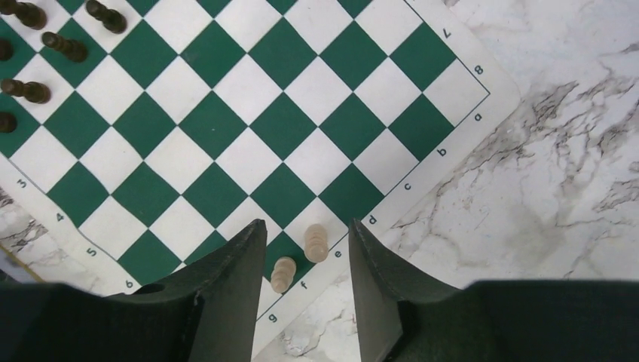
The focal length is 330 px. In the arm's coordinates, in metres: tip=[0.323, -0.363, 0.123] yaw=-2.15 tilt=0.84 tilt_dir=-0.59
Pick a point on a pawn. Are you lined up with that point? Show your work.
Pawn: at (114, 22)
Where the gripper would land if lowered straight down: (310, 205)
Offset right in the picture ≈ -0.140 m
Offset up in the picture ≈ 0.132 m
Picture right, in the arm's axes = (cos(yaw), sin(yaw)) = (cos(-2.15), sin(-2.15)) = (-0.547, -0.837)
Picture up, in the arm's axes = (-sin(yaw), cos(yaw)) = (0.837, -0.547)
Move = offset right × picture right + offset up × picture up = -0.140 × (-0.547, -0.837) + 0.132 × (0.837, -0.547) = (0.187, 0.045) m
Goal = tip + move = (0.323, -0.363) + (0.187, 0.045) = (0.510, -0.318) m
Distance to move = √(0.187² + 0.045²) = 0.192 m
Lined up (within 0.02 m)? 0.192 ≥ 0.02, so no
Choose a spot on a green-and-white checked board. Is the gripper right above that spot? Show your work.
Green-and-white checked board: at (289, 112)
Where the gripper would land if lowered straight down: (310, 205)
Offset right in the picture ≈ -0.015 m
Offset up in the picture ≈ 0.069 m
Picture right, in the arm's axes = (cos(yaw), sin(yaw)) = (cos(-2.15), sin(-2.15)) = (-0.547, -0.837)
Picture up, in the arm's axes = (-sin(yaw), cos(yaw)) = (0.837, -0.547)
Move = offset right × picture right + offset up × picture up = -0.015 × (-0.547, -0.837) + 0.069 × (0.837, -0.547) = (0.066, -0.025) m
Goal = tip + move = (0.323, -0.363) + (0.066, -0.025) = (0.389, -0.388) m
Distance to move = √(0.066² + (-0.025)²) = 0.071 m
Lined up (within 0.02 m)? 0.071 ≥ 0.02, so no
